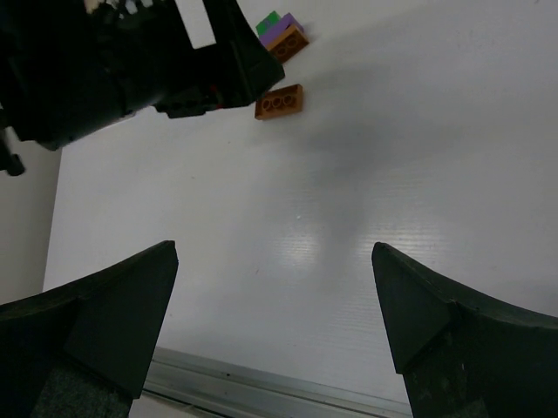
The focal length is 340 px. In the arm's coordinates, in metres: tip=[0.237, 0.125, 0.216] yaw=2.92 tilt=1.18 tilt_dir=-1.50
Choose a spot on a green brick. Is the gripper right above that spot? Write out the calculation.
Green brick: at (274, 17)
Spot straight below the gripper: (407, 266)
Error right in the picture ≈ -0.128 m
Error up in the picture ≈ 0.298 m
Picture right, in the arm's axes = (cos(yaw), sin(yaw)) = (cos(2.92), sin(2.92)) = (-0.976, 0.220)
Picture up, in the arm's axes = (-sin(yaw), cos(yaw)) = (-0.220, -0.976)
Move = error right * picture right + error up * picture up = -0.128 * (-0.976, 0.220) + 0.298 * (-0.220, -0.976) = (0.059, -0.319) m
Goal = tip + move = (0.237, 0.125) + (0.059, -0.319) = (0.296, -0.194) m
Distance to move = sqrt(0.059^2 + (-0.319)^2) = 0.324 m
Lined up (within 0.02 m)? 0.324 >= 0.02, so no
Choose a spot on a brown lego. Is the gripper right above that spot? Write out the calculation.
Brown lego: at (282, 102)
Spot straight below the gripper: (407, 266)
Error right in the picture ≈ -0.130 m
Error up in the picture ≈ 0.196 m
Picture right, in the arm's axes = (cos(yaw), sin(yaw)) = (cos(2.92), sin(2.92)) = (-0.976, 0.220)
Picture up, in the arm's axes = (-sin(yaw), cos(yaw)) = (-0.220, -0.976)
Move = error right * picture right + error up * picture up = -0.130 * (-0.976, 0.220) + 0.196 * (-0.220, -0.976) = (0.084, -0.220) m
Goal = tip + move = (0.237, 0.125) + (0.084, -0.220) = (0.321, -0.095) m
Distance to move = sqrt(0.084^2 + (-0.220)^2) = 0.235 m
Lined up (within 0.02 m)? 0.235 >= 0.02, so no
